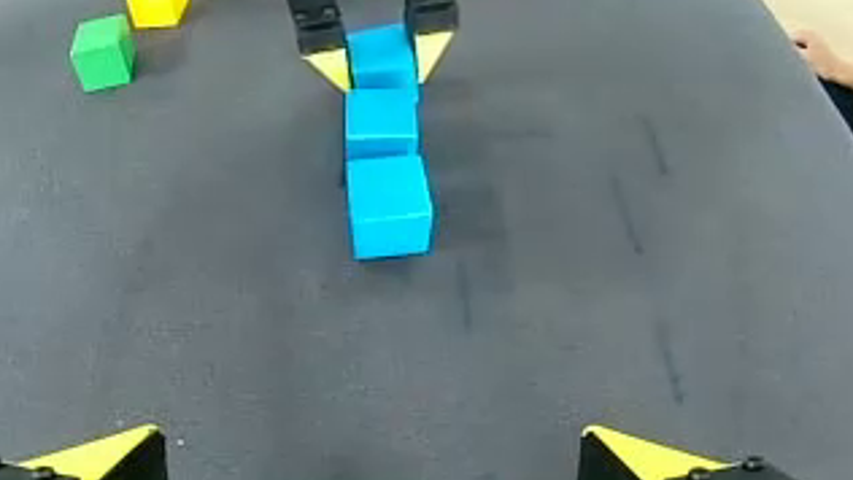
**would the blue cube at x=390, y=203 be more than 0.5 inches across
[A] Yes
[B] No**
A

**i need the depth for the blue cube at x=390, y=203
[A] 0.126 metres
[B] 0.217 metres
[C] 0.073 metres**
B

